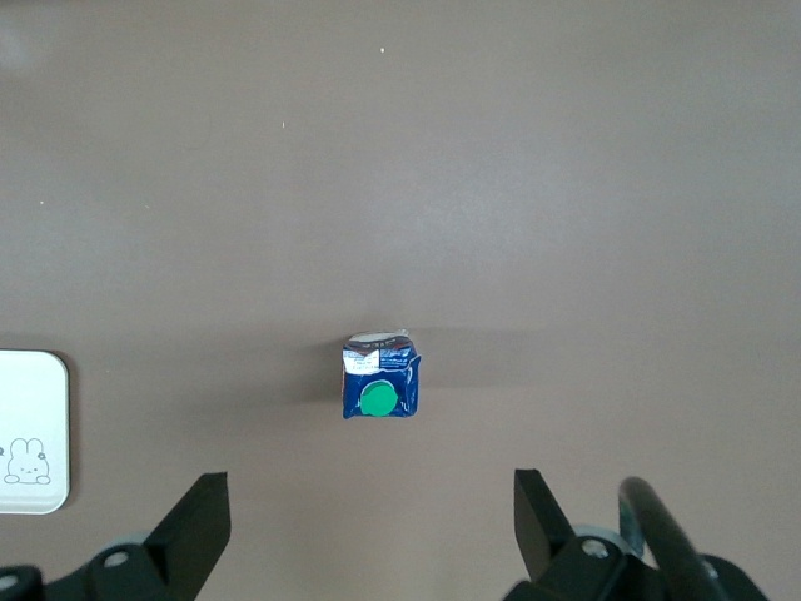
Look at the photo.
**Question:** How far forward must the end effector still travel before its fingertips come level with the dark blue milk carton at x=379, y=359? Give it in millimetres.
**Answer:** 279mm

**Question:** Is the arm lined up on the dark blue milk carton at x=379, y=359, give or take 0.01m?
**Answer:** No

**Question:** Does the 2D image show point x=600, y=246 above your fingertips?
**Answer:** Yes

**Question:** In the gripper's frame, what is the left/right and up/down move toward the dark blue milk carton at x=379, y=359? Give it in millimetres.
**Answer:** 8mm left / 25mm down

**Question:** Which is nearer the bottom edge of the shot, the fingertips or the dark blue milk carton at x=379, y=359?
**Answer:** The fingertips

